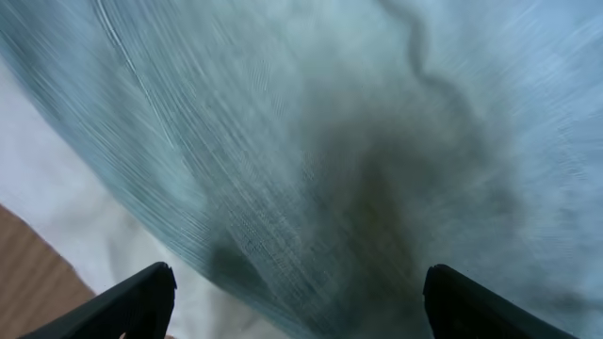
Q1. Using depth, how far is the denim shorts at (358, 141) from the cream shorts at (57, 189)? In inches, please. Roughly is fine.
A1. 6 in.

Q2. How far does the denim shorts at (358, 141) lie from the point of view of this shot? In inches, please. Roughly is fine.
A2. 5 in.

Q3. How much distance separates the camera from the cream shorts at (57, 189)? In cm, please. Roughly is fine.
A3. 14 cm.

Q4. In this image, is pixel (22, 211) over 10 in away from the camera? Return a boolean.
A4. False

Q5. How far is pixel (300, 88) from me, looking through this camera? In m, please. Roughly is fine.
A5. 0.14 m.

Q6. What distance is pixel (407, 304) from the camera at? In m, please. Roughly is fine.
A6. 0.14 m.

